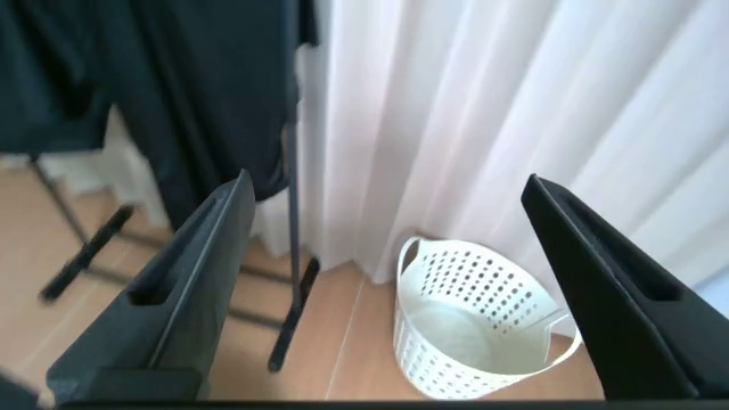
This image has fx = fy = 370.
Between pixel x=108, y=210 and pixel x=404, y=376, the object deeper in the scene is pixel x=108, y=210.
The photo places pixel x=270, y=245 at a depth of 1.317 metres.
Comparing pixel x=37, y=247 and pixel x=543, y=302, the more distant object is pixel x=37, y=247.
